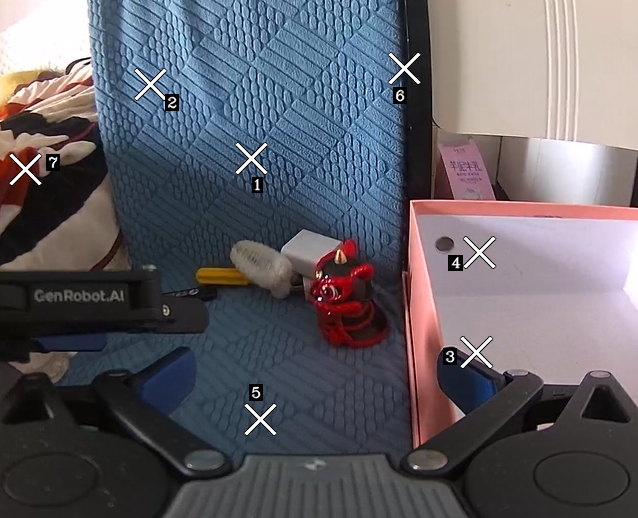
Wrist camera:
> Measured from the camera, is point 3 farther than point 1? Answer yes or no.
No
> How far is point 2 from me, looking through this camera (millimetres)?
Around 362 millimetres
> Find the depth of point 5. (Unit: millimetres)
Around 293 millimetres
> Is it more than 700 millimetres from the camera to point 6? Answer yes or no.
No
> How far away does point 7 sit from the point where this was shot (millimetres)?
Around 328 millimetres
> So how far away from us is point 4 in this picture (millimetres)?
Around 385 millimetres
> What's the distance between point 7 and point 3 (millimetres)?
Around 525 millimetres
